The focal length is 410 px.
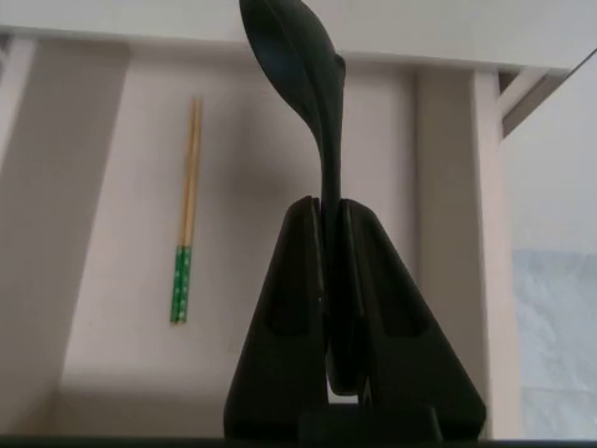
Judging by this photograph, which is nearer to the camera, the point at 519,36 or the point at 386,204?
the point at 519,36

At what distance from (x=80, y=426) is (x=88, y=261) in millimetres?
147

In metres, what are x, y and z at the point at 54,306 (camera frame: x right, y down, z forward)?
(-0.207, 0.070, 0.342)

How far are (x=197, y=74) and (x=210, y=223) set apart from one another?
178 millimetres

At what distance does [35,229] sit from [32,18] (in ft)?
0.492

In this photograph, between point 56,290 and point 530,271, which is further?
point 530,271

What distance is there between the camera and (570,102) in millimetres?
311

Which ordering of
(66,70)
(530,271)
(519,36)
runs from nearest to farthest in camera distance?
(519,36), (66,70), (530,271)

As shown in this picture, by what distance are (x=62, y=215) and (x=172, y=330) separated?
0.142m

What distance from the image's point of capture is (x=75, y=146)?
35.3 centimetres

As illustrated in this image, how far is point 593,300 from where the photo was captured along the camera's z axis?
0.792 metres

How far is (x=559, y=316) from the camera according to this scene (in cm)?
78.6

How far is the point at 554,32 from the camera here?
24.4cm

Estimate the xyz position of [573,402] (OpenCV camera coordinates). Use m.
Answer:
(0.516, 0.335, 0.753)

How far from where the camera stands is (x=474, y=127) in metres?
0.299

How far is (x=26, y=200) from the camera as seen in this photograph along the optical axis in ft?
0.973

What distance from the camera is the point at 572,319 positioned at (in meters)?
0.785

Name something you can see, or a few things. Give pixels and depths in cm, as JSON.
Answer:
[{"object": "open drawer", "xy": [90, 137], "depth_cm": 37.8}, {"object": "black spoon", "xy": [300, 65], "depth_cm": 15.2}]
